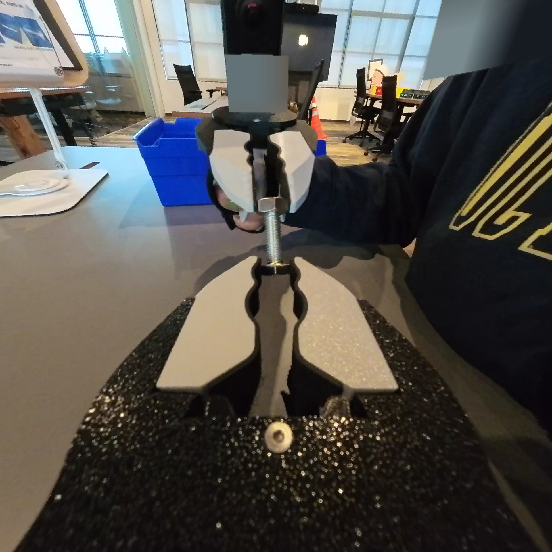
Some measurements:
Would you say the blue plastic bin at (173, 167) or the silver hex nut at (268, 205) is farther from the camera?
the blue plastic bin
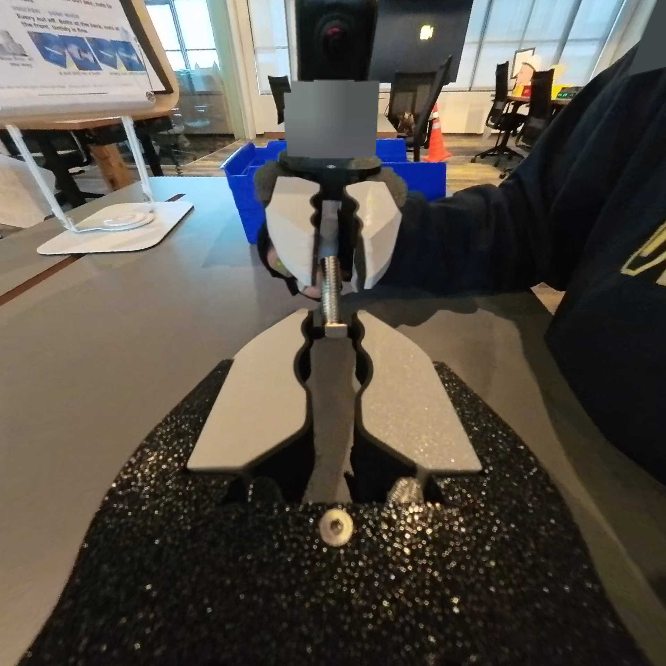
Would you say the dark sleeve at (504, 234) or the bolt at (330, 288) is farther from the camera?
the dark sleeve
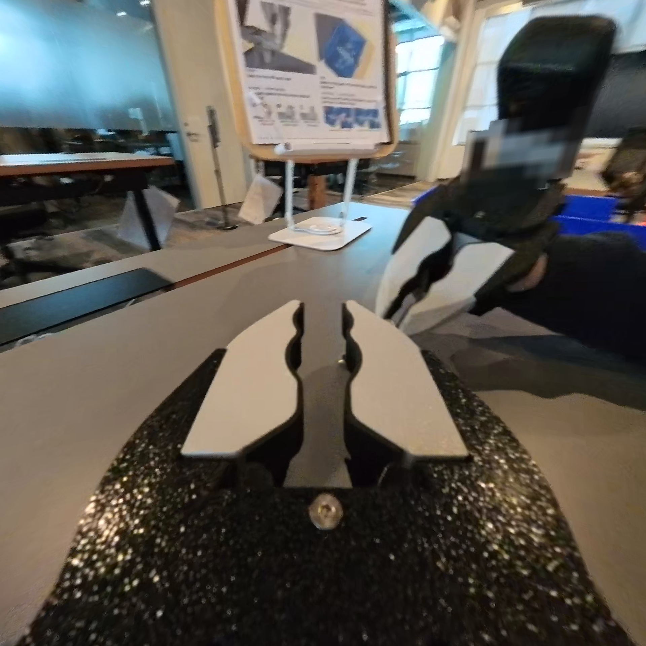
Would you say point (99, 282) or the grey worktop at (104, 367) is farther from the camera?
point (99, 282)
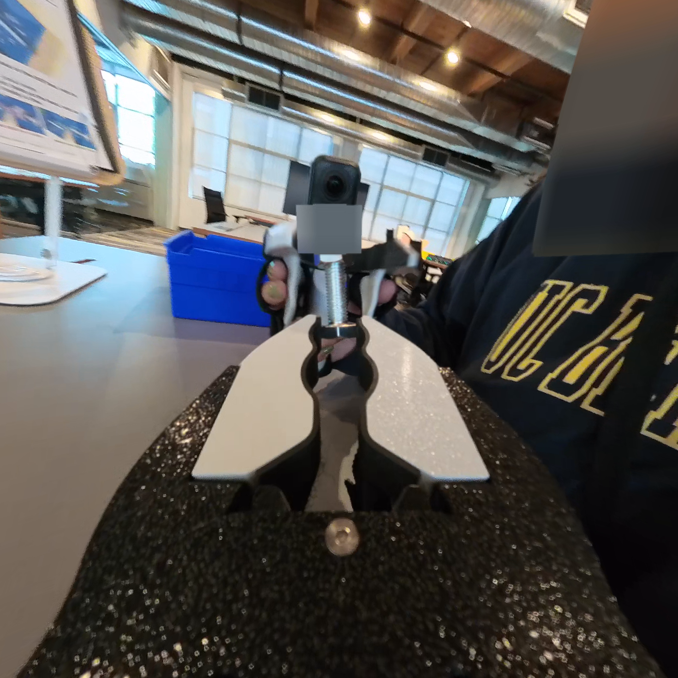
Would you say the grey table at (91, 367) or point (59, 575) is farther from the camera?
the grey table at (91, 367)
